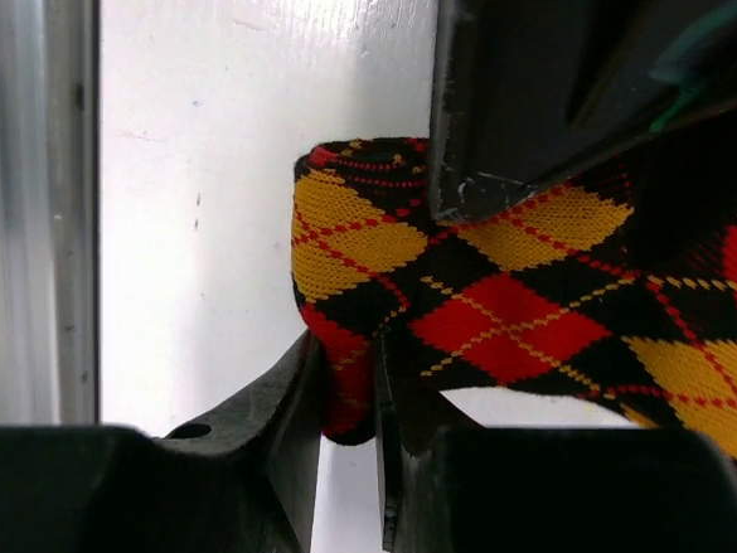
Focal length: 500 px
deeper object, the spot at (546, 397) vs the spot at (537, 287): the spot at (546, 397)
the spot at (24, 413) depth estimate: 7.5 inches
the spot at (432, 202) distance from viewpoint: 4.3 inches
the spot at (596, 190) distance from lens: 4.9 inches
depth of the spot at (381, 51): 5.4 inches
